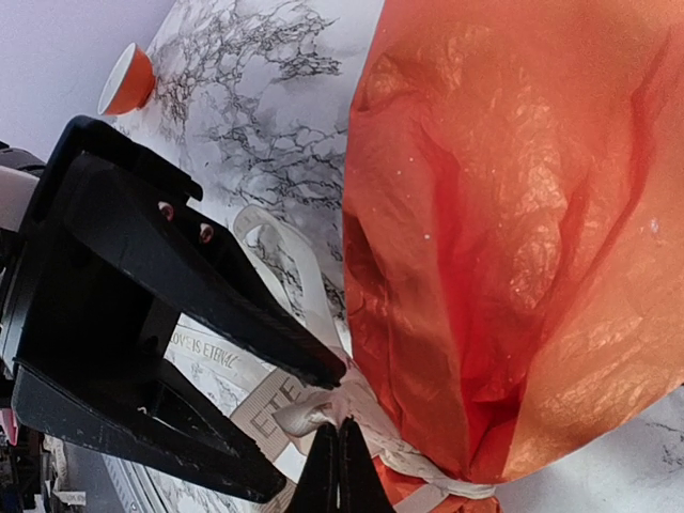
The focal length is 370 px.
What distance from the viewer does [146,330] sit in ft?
0.399

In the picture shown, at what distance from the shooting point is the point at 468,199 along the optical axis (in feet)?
0.419

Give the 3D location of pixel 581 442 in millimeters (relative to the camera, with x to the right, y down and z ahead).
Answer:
(62, 47, 69)

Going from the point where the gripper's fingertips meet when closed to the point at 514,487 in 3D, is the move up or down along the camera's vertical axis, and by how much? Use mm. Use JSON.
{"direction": "down", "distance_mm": 45}

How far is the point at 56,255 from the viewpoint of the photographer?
7.8cm

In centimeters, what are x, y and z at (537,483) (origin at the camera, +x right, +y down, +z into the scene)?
(8.3, 9.3, 11.3)

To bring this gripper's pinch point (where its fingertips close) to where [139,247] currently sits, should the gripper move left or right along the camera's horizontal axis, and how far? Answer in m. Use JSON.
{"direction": "left", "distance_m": 0.046}

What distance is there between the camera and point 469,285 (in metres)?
0.120

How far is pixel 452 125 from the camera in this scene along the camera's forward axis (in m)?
0.132

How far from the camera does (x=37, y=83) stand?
0.480 meters

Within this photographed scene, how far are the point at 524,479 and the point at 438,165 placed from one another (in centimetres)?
13.1

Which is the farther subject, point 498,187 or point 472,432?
point 498,187

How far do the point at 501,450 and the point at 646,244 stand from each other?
0.068m

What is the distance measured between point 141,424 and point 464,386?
9.4 centimetres

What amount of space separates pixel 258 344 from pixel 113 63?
29.13 inches

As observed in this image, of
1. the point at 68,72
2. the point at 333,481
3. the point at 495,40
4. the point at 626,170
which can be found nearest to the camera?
the point at 333,481

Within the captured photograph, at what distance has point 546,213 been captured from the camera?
0.359 feet

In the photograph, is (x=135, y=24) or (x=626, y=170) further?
(x=135, y=24)

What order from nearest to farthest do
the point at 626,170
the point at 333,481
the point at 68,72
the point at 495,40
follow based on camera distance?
the point at 333,481 < the point at 626,170 < the point at 495,40 < the point at 68,72

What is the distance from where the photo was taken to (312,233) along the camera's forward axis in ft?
0.690

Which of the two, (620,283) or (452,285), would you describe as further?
(452,285)

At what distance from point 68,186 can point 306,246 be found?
13.8cm

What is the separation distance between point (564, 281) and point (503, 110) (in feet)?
0.207

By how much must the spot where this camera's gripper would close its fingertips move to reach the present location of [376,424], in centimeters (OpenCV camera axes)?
(1.4, 0.8, 2.5)

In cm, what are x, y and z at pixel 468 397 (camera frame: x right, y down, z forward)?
(4.3, 4.6, 10.6)

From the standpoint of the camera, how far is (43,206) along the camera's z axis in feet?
0.284

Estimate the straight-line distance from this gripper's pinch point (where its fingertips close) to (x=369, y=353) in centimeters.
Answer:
4.4
